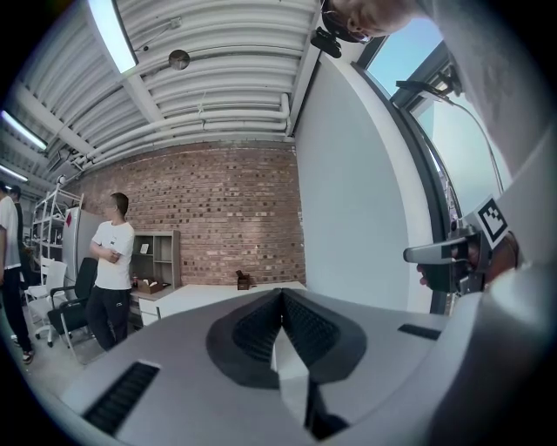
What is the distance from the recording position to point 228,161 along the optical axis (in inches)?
58.74

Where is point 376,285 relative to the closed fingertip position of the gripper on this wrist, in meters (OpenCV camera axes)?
(0.441, 0.228, 0.383)

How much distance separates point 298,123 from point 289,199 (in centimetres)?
108.8

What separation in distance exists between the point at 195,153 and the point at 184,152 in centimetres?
17.3

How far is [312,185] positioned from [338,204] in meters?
0.45

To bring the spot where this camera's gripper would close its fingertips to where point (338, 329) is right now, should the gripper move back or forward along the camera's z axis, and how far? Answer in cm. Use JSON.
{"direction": "back", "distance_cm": 5.7}

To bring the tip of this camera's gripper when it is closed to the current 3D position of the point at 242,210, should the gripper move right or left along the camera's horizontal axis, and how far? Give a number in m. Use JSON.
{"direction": "left", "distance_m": 0.412}

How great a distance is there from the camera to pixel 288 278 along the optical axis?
1.37m

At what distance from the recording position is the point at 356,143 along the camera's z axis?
1.929ft

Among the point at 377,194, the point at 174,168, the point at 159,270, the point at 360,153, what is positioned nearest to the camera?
the point at 377,194

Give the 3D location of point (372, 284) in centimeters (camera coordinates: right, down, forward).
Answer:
(44.3, 28.6, 51.8)

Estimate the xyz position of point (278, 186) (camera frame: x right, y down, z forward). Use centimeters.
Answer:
(-1.0, -44.6, 152.5)

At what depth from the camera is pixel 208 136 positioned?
138.3 cm

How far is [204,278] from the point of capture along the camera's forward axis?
1.24 m

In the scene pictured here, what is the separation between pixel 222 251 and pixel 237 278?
32.7 centimetres

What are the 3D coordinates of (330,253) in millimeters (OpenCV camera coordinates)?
(379, 212, 922)

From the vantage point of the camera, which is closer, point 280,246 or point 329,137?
point 329,137

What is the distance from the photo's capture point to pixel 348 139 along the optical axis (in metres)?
0.65

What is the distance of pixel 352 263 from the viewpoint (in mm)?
673

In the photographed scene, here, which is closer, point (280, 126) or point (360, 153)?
point (360, 153)

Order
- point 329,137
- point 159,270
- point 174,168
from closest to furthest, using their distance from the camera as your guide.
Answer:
1. point 329,137
2. point 159,270
3. point 174,168

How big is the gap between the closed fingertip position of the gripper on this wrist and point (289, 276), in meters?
1.37

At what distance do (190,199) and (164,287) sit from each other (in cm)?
101.9

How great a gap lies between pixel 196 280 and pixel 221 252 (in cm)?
42.9

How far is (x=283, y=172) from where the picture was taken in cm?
156.8

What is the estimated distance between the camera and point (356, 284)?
0.63 metres

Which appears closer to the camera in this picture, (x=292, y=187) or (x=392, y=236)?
(x=392, y=236)
